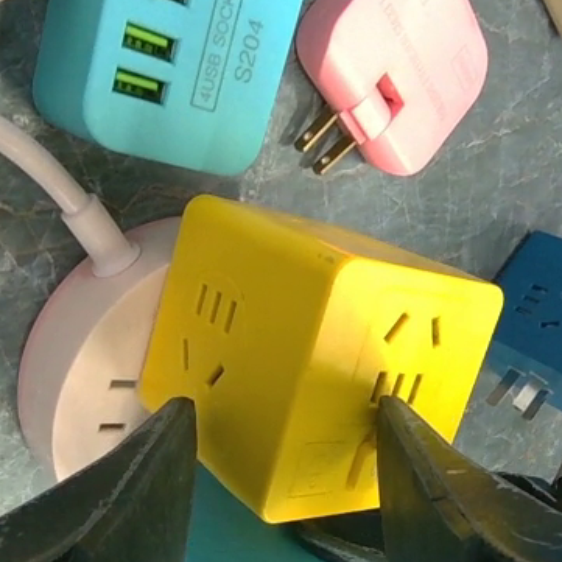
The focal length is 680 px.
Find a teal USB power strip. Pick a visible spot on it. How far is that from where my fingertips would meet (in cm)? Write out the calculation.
Where the fingertips would meet: pixel (282, 409), depth ≈ 14.9 cm
Teal USB power strip: pixel (173, 44), depth ≈ 14.8 cm
Ahead = object depth - fingertip depth = 14.8 - 14.9 = -0.1 cm
Right of the fingertips ≈ -2.4 cm
Down from the fingertips ≈ -8.1 cm
Straight-line distance = √(ahead² + right² + down²) = √((-0.1)² + (-2.4)² + (-8.1)²) = 8.4 cm
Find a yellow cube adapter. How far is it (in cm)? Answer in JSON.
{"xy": [321, 323], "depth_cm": 12.8}
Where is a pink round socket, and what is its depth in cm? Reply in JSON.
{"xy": [72, 393], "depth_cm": 16.9}
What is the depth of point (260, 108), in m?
0.167
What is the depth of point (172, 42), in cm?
14.8
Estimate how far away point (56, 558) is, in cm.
6.4
